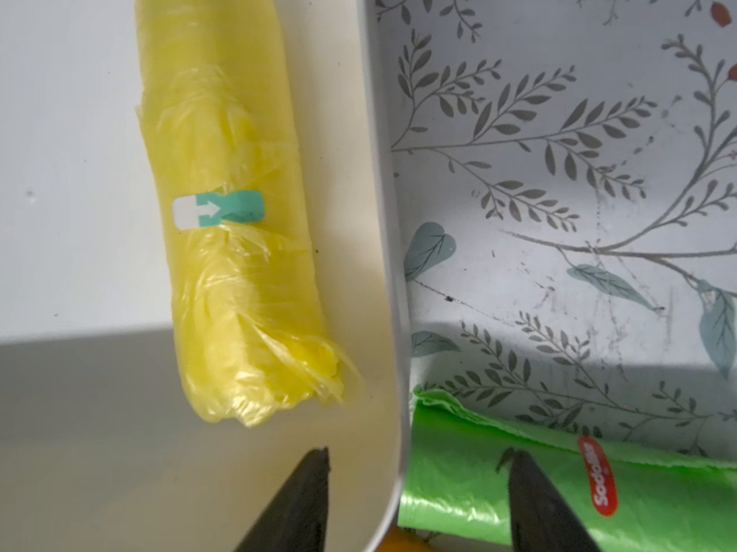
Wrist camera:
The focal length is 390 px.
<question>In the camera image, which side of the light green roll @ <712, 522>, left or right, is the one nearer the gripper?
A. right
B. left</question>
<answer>B</answer>
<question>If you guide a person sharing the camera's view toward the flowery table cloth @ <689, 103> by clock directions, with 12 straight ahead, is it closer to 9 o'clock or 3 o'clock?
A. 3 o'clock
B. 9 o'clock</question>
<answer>A</answer>
